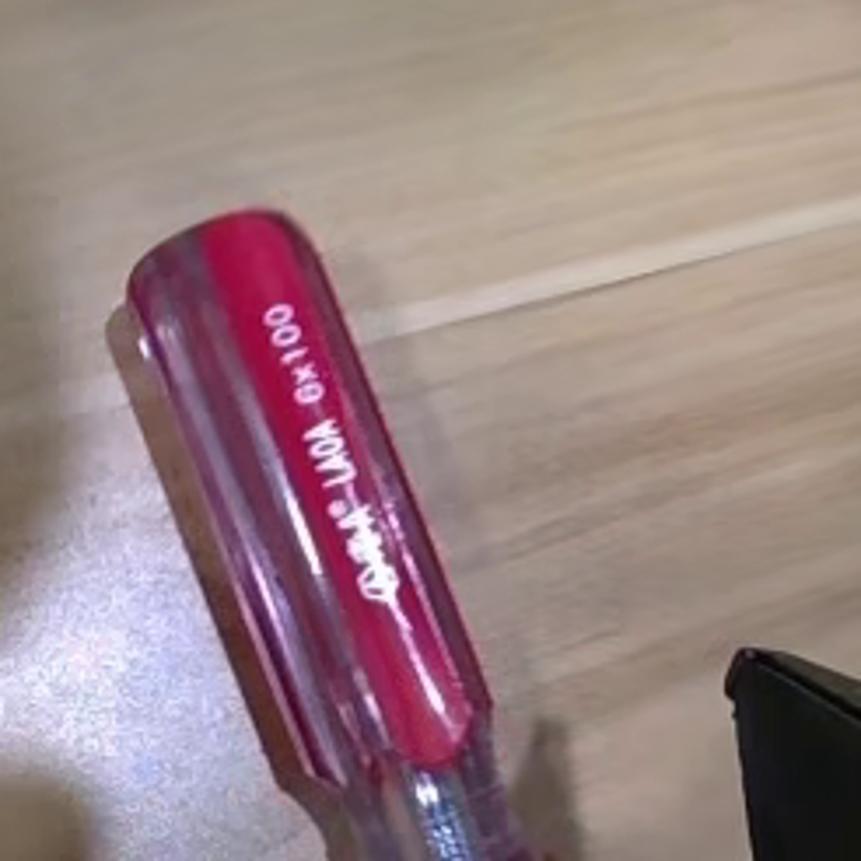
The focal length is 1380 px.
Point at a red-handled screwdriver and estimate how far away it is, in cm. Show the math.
Pixel: (309, 502)
Edge pixels: (293, 736), (477, 667)
Span in the image = sqrt((477 - 293)^2 + (736 - 667)^2) = 197 px
Real span: about 2.0 cm
Distance from the camera = focal length * real span / span in the image = 1380 * 2.0 / 197 = 14.0 cm
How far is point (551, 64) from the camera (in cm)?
18.1
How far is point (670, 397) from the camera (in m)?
0.177
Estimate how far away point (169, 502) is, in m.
0.163
